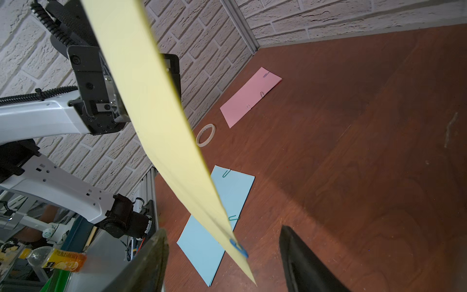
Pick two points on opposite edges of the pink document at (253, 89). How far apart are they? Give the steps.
Actual size ≈ 20.8 cm
Opposite edges: (224, 117), (271, 73)
Apparent size = √((271 − 224)² + (117 − 73)²) = 64 px
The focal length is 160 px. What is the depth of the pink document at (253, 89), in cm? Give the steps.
Distance = focal length × actual size / apparent size = 160 × 20.8 / 64 = 52.0 cm
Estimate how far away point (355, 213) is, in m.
0.221
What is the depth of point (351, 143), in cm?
27.1
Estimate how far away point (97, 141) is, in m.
0.643
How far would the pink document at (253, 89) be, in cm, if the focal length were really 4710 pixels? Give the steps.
Distance = focal length × actual size / apparent size = 4710 × 20.8 / 64 = 1530.8 cm
